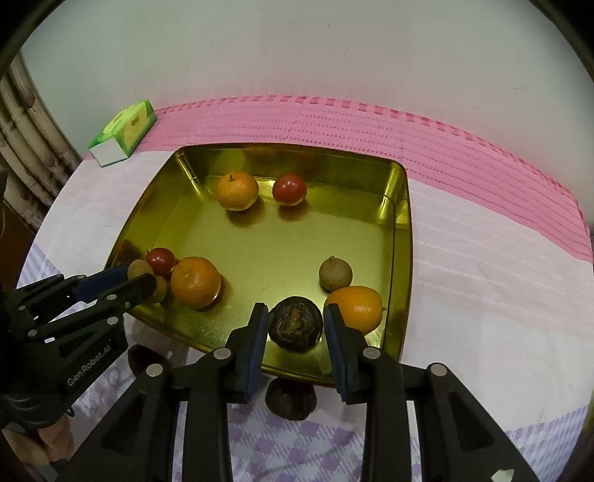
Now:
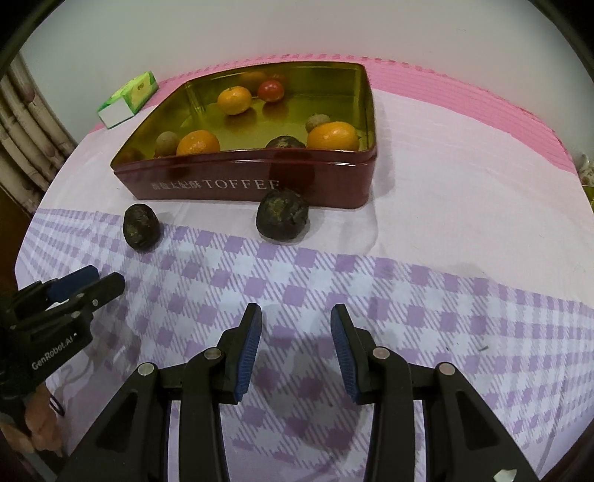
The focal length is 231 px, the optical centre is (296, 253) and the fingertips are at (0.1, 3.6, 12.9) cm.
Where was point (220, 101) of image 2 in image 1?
[220, 192]
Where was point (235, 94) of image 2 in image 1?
[239, 185]
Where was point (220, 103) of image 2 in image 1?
[220, 195]
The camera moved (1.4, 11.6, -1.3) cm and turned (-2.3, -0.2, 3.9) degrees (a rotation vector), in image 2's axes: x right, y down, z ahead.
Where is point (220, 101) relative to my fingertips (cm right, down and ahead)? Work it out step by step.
Same point in image 1: (220, 192)
Lens distortion: too large to triangulate
Depth ≈ 21.3 cm
Right of the camera ≈ -8.8 cm
Down from the camera ≈ -17.7 cm
Offset = (right, down, depth) - fingertips = (-8.8, -17.7, 21.3) - (0.1, 3.6, 12.9) = (-8.9, -21.3, 8.4) cm
Between the fingers? no
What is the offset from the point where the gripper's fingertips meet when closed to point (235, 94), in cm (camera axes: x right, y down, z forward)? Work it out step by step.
Same point in image 1: (239, 185)
Lens distortion: too large to triangulate
Depth ≈ 20.8 cm
Right of the camera ≈ -6.9 cm
Down from the camera ≈ -18.1 cm
Offset = (right, down, depth) - fingertips = (-6.9, -18.1, 20.8) - (0.1, 3.6, 12.9) = (-7.0, -21.7, 7.9) cm
Between the fingers? no
